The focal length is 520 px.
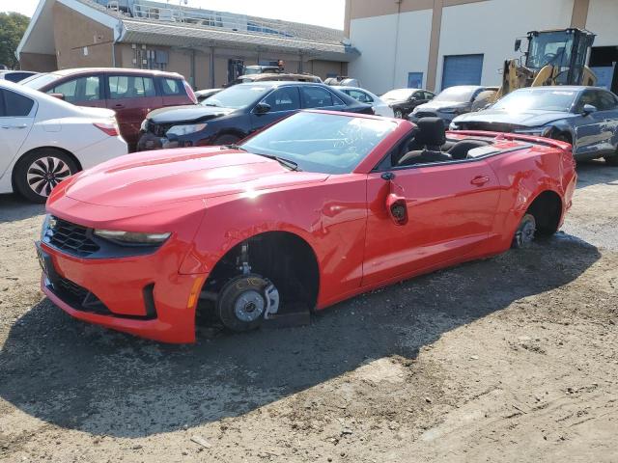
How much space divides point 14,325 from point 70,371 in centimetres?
75

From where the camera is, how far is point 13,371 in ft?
9.06

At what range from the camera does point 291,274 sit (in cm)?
340

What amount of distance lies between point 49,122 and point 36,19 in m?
28.0

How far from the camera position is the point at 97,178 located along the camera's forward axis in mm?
3314

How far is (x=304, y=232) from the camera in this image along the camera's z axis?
10.2 feet

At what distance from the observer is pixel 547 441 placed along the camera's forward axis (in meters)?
2.41

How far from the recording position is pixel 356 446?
2.32 meters

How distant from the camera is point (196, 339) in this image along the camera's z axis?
10.3ft

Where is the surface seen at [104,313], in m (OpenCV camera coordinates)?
(-1.11, 0.44, 2.81)

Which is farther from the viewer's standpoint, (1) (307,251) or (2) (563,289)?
(2) (563,289)

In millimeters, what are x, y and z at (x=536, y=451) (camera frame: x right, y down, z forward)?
(1028, 998, 2336)

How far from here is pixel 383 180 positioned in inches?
138

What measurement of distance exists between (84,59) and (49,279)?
26.5 meters

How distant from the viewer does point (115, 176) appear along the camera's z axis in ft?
10.9

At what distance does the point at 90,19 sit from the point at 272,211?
85.7 ft

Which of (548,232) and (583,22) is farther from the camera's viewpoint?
(583,22)

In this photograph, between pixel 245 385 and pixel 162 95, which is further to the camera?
pixel 162 95

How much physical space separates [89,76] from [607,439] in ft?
29.4

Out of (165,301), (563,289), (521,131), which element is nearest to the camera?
(165,301)

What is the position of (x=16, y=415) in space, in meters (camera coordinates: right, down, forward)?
(-1.37, 0.87, 2.43)

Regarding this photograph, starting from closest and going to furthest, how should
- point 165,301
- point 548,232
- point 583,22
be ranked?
point 165,301, point 548,232, point 583,22

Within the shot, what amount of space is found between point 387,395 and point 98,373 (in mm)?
1550
